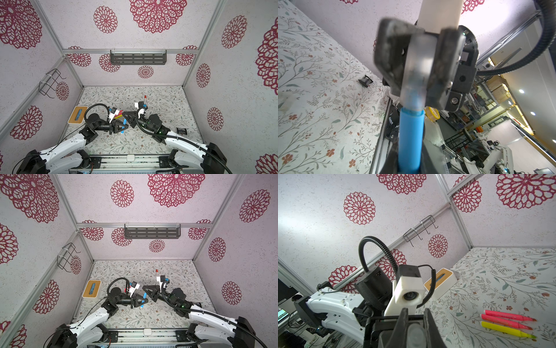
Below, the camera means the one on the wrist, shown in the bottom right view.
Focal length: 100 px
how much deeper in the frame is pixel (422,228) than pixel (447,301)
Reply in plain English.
The difference in camera distance, pixel (422,228) minus pixel (447,301), is 17.2 cm.
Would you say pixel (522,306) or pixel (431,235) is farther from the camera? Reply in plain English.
Comparing pixel (522,306) with pixel (431,235), the object at greater depth is pixel (431,235).
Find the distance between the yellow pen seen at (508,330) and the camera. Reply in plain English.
Relative to the camera, the yellow pen seen at (508,330) sits at a depth of 27.9 cm.
